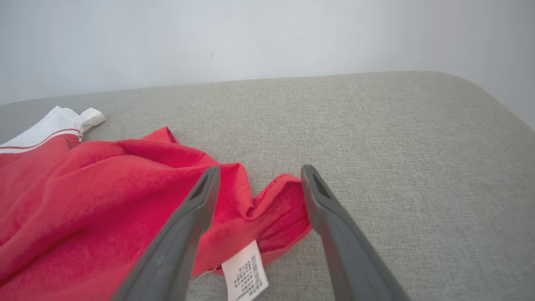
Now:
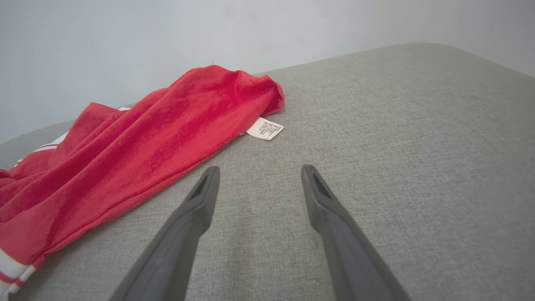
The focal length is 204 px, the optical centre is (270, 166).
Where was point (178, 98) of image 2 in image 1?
moved
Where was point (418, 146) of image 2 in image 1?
[393, 258]
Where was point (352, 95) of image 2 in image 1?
[341, 151]
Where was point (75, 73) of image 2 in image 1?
[63, 45]
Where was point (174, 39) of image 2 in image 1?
[169, 22]
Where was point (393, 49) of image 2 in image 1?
[410, 82]
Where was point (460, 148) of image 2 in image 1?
[443, 274]
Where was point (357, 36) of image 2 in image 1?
[376, 47]
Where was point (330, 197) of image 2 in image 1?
on the gripper
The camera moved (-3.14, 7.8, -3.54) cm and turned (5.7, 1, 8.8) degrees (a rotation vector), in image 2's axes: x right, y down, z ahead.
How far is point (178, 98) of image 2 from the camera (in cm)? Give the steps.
Same point in image 1: it moved, so can't triangulate
Depth ≈ 20.3 cm
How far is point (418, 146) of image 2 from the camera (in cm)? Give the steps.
Same point in image 1: (393, 258)
Lens distortion: small
With the camera's turn undone = (393, 258) rotated by (-5.7, -1, -8.8) degrees = (408, 261)
Shift in y = 261 - 146 = 115 px
Pixels from centre = 261 - 166 = 95 px
Depth = (focal length · move down - pixels from centre · move ahead) / shift = (204 · 7.8 - 95 · (-3.54)) / 115 = (1591.2 - (-336.3)) / 115 = 1927.5 / 115 = 16.8 cm
